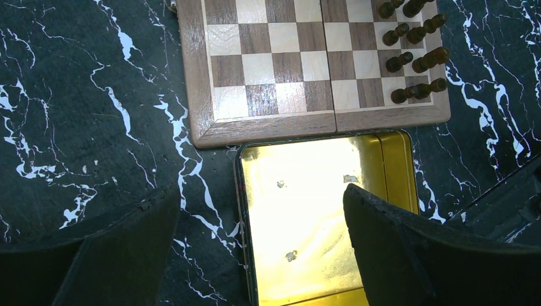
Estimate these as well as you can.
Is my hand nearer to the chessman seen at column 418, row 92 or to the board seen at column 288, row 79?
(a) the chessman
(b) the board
b

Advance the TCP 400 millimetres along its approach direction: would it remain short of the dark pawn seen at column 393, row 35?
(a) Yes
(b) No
b

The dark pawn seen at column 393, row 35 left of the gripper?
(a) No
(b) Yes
a

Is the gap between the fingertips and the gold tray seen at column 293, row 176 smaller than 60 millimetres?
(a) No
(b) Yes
a

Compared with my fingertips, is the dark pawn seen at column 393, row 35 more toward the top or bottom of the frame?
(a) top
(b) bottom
a

